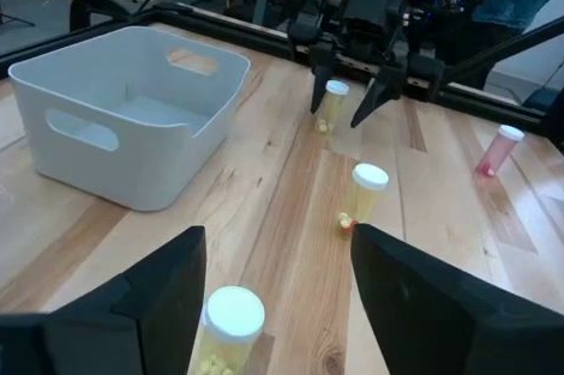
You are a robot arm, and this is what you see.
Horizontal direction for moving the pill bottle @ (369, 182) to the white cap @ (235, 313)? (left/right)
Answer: Left.
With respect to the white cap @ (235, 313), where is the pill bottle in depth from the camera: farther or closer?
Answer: Farther.
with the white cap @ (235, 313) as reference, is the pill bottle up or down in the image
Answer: Up.
